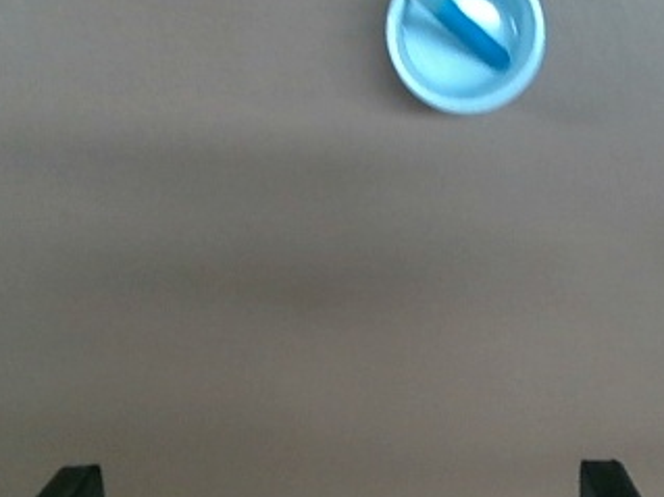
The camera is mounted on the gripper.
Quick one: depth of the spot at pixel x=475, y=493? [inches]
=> 24.2 in
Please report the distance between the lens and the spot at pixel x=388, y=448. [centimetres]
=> 61.4 cm
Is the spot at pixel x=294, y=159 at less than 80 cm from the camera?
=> yes
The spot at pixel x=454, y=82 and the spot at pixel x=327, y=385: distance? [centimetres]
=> 24.2 cm
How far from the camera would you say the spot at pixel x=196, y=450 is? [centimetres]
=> 63.4 cm
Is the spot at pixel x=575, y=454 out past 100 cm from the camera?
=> no
